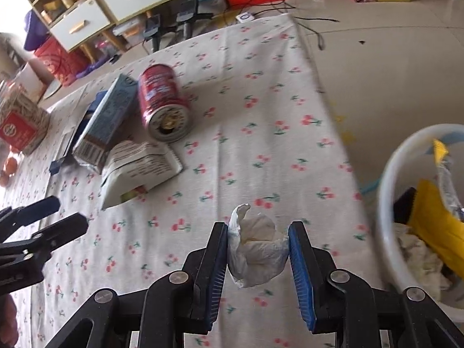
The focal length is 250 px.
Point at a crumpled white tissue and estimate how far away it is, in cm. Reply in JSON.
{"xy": [255, 252], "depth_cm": 10.8}
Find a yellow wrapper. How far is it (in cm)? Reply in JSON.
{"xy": [451, 238], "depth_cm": 18.1}
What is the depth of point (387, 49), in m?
0.676
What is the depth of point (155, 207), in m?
0.226
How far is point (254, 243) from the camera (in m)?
0.111
